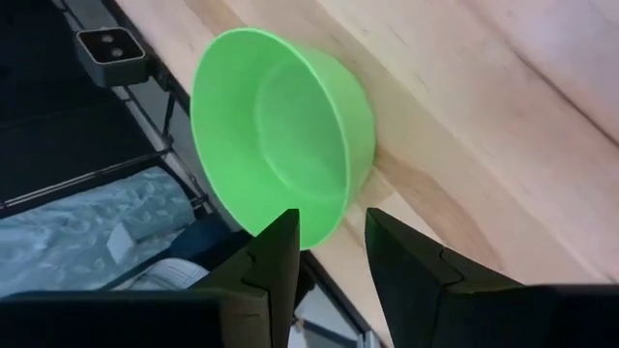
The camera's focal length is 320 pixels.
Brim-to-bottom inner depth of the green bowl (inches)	2
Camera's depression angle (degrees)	44
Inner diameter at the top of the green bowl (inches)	4
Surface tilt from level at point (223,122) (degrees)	76
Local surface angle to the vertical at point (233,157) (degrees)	14
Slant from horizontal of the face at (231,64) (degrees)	73
